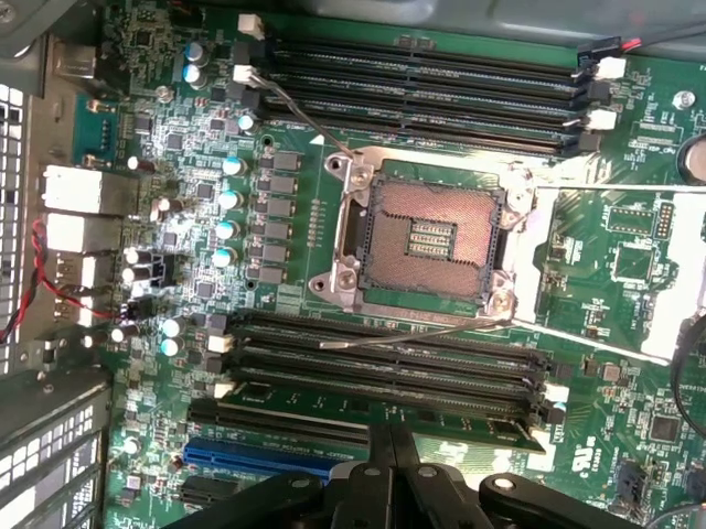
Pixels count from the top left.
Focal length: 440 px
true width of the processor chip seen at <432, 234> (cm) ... 5.7
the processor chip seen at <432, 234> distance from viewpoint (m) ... 0.199
